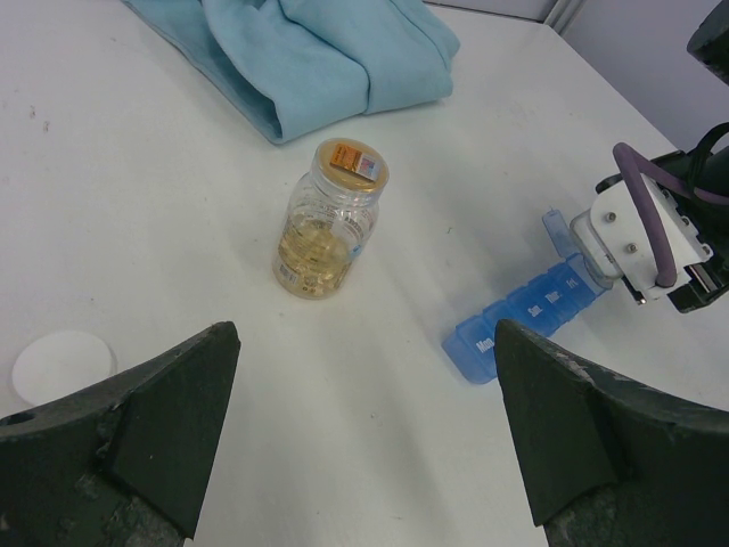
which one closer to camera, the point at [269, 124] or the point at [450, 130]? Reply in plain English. The point at [269, 124] is in front.
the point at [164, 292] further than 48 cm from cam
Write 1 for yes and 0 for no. 0
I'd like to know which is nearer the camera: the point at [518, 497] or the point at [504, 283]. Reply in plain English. That would be the point at [518, 497].
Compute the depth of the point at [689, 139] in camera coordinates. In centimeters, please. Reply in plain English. 68.9 cm or so.
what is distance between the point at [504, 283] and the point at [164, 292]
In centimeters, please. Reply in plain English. Best guess: 24.6 cm.
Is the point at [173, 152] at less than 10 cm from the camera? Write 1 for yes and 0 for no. 0
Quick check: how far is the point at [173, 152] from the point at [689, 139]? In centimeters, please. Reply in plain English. Just about 75.1 cm.
